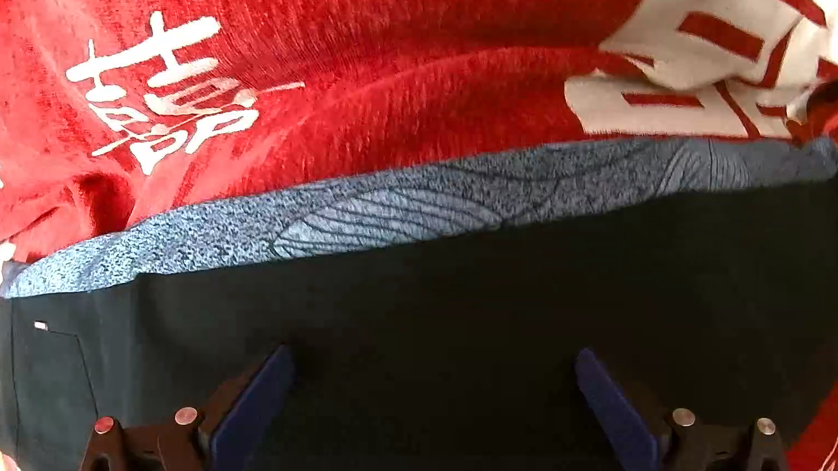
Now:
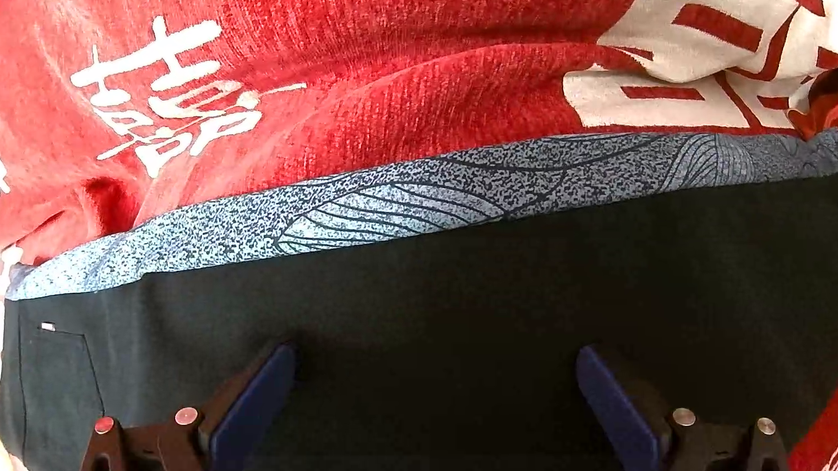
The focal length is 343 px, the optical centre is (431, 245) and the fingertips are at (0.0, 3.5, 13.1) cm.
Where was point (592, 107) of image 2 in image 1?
[593, 113]
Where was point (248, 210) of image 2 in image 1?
[244, 213]
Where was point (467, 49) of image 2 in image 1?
[469, 52]
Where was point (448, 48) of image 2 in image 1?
[450, 50]
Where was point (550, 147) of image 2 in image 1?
[544, 158]
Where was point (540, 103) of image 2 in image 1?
[541, 109]
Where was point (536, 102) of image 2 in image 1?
[537, 107]
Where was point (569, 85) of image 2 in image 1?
[570, 91]
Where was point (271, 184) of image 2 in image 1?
[268, 186]
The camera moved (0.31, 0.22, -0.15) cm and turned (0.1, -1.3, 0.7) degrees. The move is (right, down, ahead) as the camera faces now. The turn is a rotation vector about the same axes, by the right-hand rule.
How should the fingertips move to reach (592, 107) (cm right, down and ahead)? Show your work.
In image 1: (593, 113)
Lens distortion: too large to triangulate
Depth ≈ 14.2 cm
Right of the camera ≈ 7.7 cm
Down from the camera ≈ -6.7 cm
From the fingertips = (right, down, depth) − fingertips = (7.7, -6.7, 14.2) − (0.0, 3.5, 13.1) = (7.7, -10.2, 1.1) cm
Would the fingertips close on that exact spot? no
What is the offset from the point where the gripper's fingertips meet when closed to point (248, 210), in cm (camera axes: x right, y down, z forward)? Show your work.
In image 1: (244, 213)
Lens distortion: too large to triangulate
Depth ≈ 13.6 cm
Right of the camera ≈ -8.2 cm
Down from the camera ≈ -1.6 cm
From the fingertips = (right, down, depth) − fingertips = (-8.2, -1.6, 13.6) − (0.0, 3.5, 13.1) = (-8.2, -5.1, 0.5) cm
Would the fingertips close on that exact spot? no
